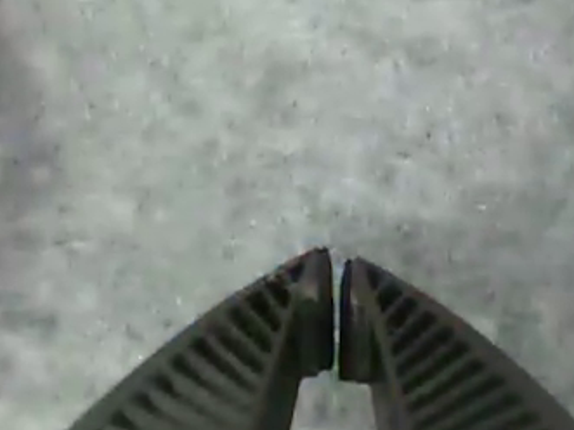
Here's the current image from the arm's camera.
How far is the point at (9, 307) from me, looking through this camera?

5.7 inches from the camera.

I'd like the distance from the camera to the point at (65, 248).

Approximately 5.7 inches.

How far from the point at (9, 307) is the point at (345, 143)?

Estimated: 2.5 inches.

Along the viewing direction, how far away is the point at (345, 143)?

5.6 inches, roughly.

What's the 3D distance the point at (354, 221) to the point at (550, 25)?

About 2.1 inches, straight-line.

